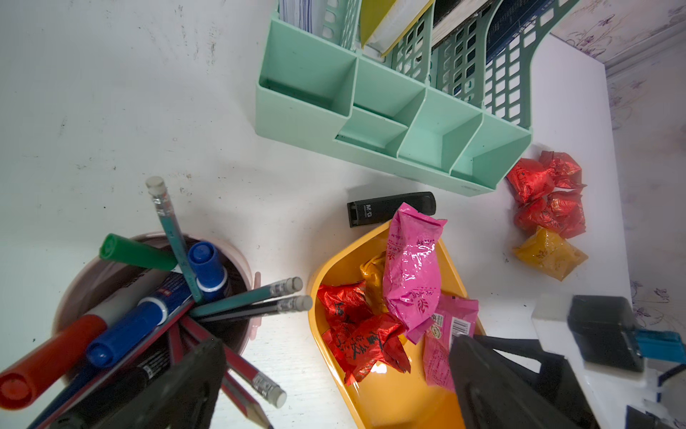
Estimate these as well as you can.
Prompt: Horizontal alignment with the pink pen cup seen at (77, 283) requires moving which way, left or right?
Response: left

